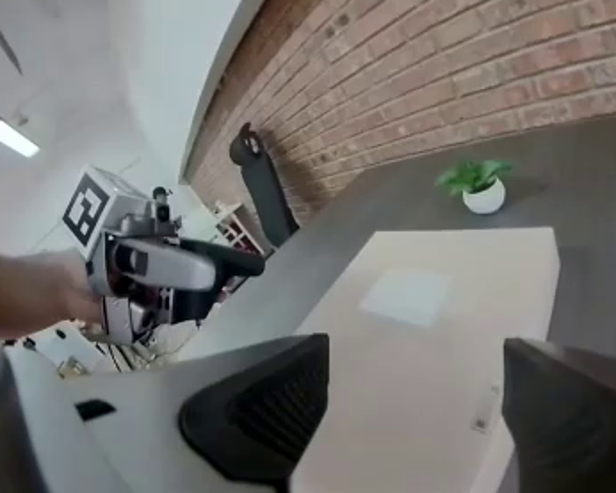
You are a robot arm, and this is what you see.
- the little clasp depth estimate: 123 millimetres
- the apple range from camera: Not in this picture
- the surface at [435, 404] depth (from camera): 155 millimetres
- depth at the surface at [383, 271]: 303 millimetres
